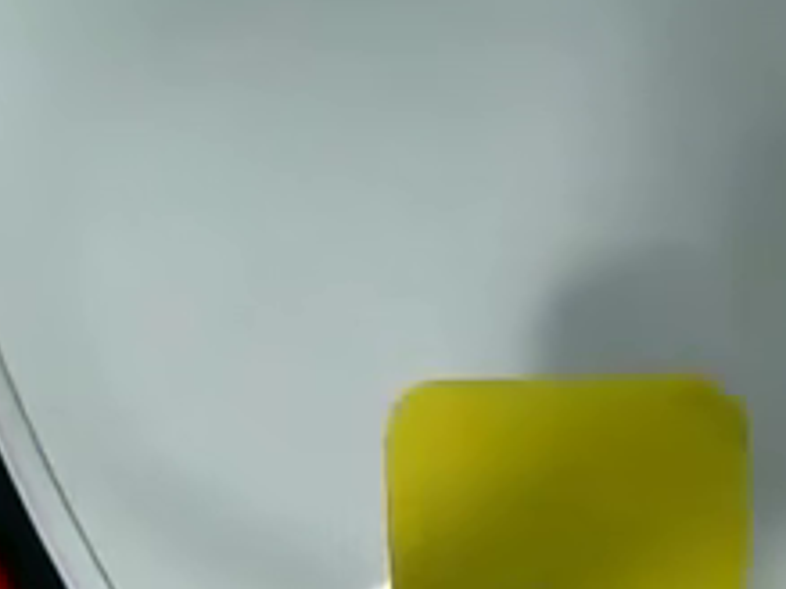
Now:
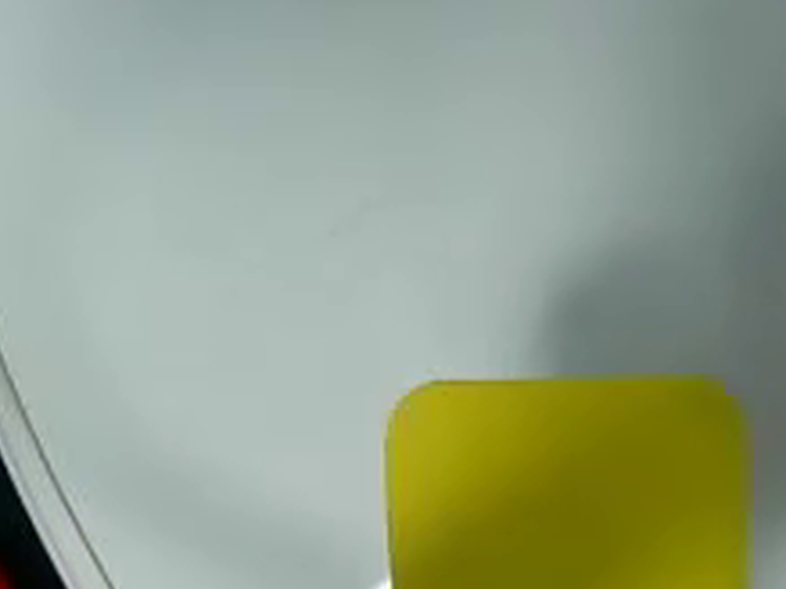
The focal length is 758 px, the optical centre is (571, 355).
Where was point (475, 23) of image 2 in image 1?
[472, 22]
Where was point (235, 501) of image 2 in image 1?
[233, 500]
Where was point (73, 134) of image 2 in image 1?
[71, 134]
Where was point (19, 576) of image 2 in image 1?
[19, 575]
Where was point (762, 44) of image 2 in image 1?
[760, 43]
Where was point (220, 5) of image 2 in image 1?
[218, 5]
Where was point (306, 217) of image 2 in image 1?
[304, 217]
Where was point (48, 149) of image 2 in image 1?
[46, 149]
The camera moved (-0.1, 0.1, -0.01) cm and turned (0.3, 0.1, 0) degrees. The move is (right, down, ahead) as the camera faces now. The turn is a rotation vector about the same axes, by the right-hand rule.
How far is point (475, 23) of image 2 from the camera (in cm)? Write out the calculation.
In image 1: (472, 22)
Lens distortion: too large to triangulate
Depth ≈ 18.7 cm
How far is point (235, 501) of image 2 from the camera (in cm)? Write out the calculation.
In image 1: (233, 500)
Lens distortion: too large to triangulate
Depth ≈ 18.6 cm
